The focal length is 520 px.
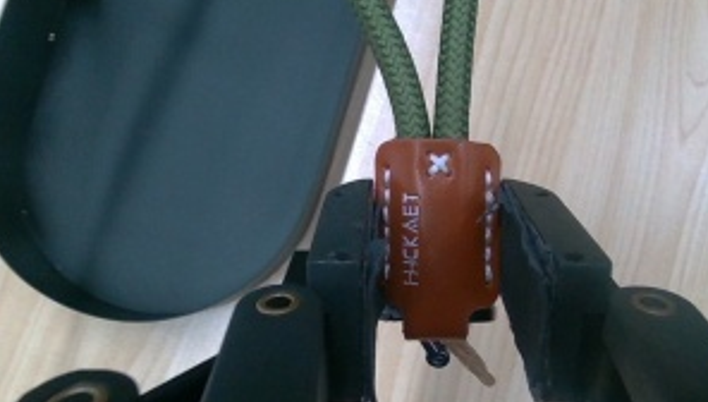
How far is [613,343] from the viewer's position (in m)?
0.07

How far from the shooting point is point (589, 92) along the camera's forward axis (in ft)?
0.83

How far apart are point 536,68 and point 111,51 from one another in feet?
0.70

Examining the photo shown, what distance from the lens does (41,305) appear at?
0.26 metres

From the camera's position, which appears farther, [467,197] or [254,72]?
[254,72]

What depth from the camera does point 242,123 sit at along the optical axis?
0.27 meters

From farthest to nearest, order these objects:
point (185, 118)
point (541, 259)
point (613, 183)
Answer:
point (185, 118), point (613, 183), point (541, 259)

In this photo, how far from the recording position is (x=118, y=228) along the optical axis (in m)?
0.26

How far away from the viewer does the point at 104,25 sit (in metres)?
0.28

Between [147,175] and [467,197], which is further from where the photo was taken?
[147,175]

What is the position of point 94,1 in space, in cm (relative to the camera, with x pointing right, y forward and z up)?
(-12.9, 27.9, 10.0)

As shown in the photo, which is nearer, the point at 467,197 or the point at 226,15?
the point at 467,197

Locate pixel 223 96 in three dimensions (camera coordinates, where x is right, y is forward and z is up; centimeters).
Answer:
(-6.4, 26.7, 5.1)

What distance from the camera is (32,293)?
26.2 cm

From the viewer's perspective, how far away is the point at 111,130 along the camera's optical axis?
26.9 cm

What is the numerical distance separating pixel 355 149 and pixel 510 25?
0.10 m

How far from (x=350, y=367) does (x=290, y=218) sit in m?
0.18

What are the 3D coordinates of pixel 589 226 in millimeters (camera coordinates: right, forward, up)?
(116, 245, -12)

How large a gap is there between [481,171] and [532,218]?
0.01 m

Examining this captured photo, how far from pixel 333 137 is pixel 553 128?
0.11 m

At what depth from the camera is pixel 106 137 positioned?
0.27 metres

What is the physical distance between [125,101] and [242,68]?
0.06 metres

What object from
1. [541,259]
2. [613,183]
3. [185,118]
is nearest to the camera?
[541,259]
